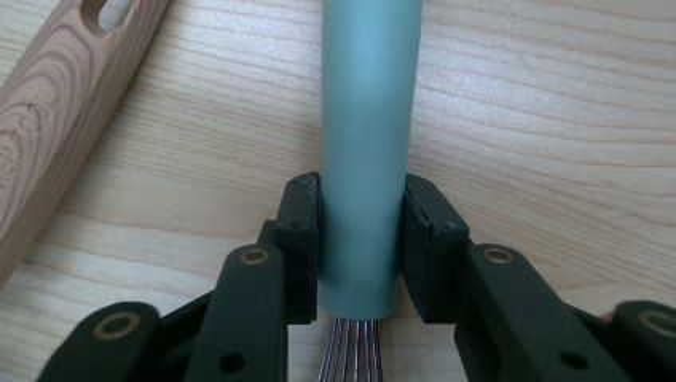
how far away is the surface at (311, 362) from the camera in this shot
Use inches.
4.7 inches
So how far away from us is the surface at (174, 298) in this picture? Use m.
0.117 meters
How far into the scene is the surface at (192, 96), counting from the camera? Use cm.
10.6 centimeters
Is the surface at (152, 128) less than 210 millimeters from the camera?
yes
